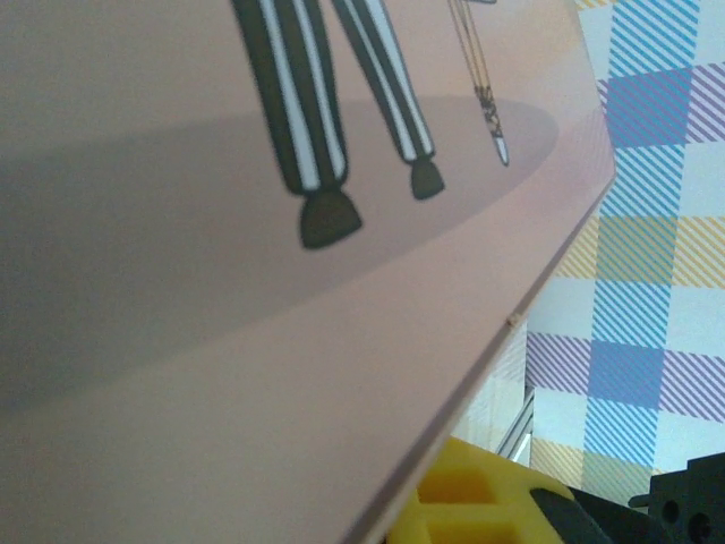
Not the pixel distance, the real one: how far is the point at (397, 479) from the point at (658, 416)? -> Straight line: 27.4 in.
How far away from the viewer does the point at (512, 430) sit? -> Maybe 23.6 in.
Need the closer of the point at (519, 418) and the point at (453, 462) to the camera. -> Pretty sure it's the point at (453, 462).
Let me know the depth of the point at (658, 416). -> That's 23.7 in.
What distance separates the point at (602, 457) from the camera? -> The camera is 25.7 in from the point at (602, 457).
